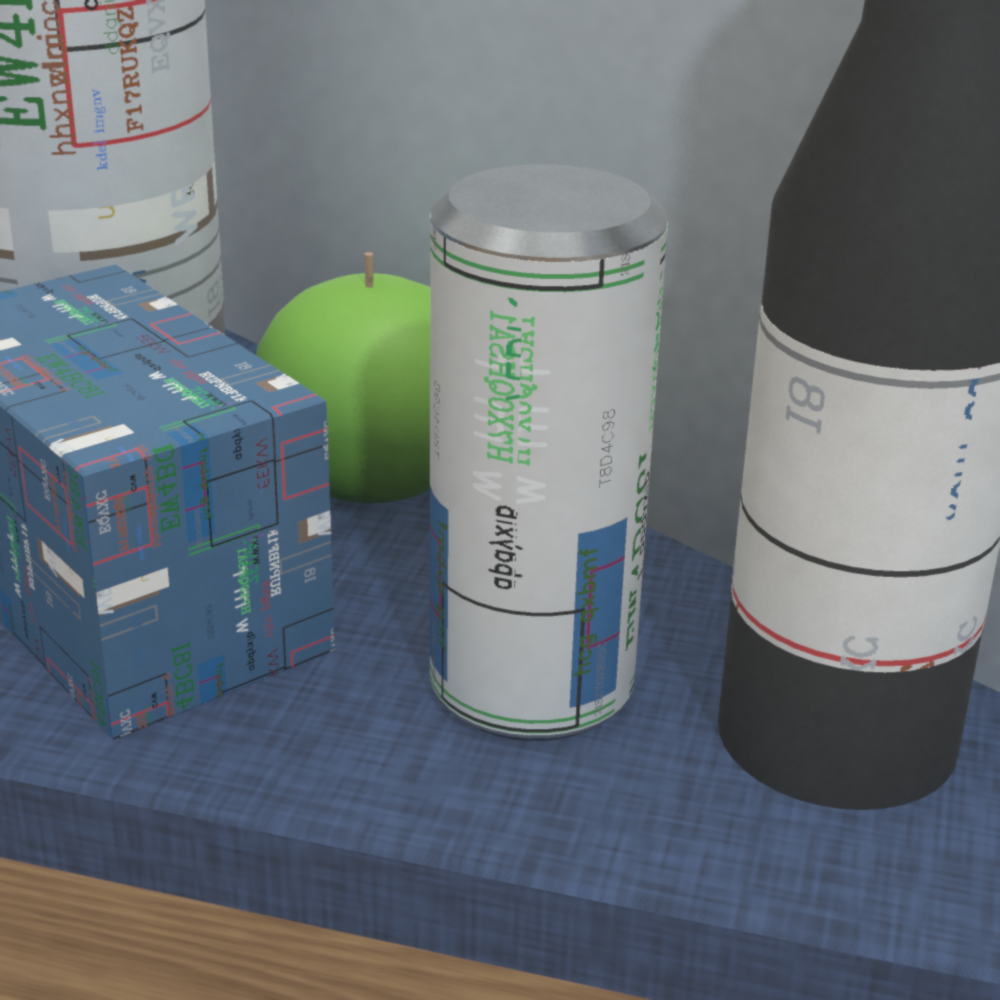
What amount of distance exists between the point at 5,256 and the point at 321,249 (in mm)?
117

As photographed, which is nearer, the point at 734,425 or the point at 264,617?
the point at 264,617

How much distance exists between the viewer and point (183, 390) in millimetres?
422

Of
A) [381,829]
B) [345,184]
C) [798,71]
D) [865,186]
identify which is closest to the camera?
[865,186]

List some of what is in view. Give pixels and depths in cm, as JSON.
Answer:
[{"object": "box", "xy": [155, 501], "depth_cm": 39.9}]

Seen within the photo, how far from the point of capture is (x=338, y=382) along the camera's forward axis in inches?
19.13

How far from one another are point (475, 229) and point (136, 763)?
0.512 feet

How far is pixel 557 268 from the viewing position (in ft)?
1.176

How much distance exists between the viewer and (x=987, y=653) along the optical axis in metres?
0.446

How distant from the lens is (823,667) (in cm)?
38.7

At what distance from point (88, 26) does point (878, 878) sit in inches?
12.14

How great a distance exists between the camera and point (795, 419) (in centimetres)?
36.6

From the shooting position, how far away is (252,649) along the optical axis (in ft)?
1.436

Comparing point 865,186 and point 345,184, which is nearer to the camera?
point 865,186

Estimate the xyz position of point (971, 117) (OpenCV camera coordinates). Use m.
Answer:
(0.092, -0.075, 0.332)

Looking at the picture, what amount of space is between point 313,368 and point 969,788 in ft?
0.698

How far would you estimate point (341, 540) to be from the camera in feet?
1.666

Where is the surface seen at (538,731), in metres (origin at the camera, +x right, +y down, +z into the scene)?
(0.009, 0.057, 0.418)
